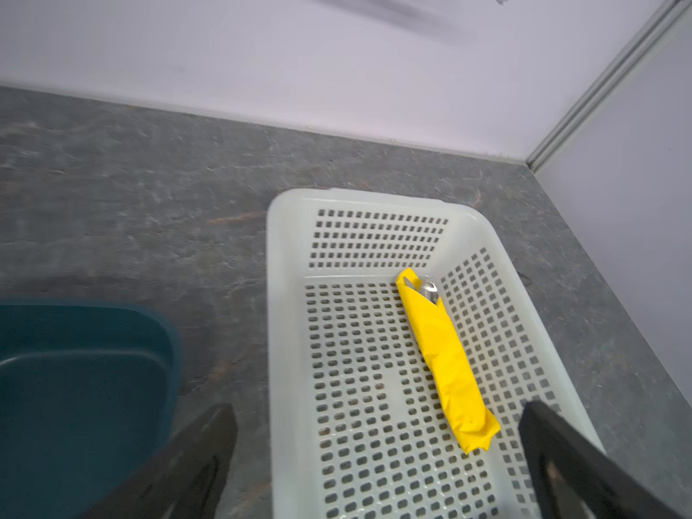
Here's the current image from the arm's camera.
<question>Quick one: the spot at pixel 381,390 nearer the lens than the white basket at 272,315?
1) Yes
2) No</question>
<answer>2) No</answer>
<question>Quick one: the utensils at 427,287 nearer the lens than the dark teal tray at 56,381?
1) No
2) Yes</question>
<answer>1) No</answer>
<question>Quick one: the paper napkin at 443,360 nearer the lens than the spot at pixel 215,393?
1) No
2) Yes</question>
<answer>1) No</answer>
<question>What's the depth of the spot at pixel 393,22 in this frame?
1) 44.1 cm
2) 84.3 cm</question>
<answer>1) 44.1 cm</answer>
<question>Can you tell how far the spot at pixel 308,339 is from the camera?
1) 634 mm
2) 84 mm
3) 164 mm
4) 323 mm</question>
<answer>4) 323 mm</answer>
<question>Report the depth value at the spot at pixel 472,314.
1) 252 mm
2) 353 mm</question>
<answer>2) 353 mm</answer>
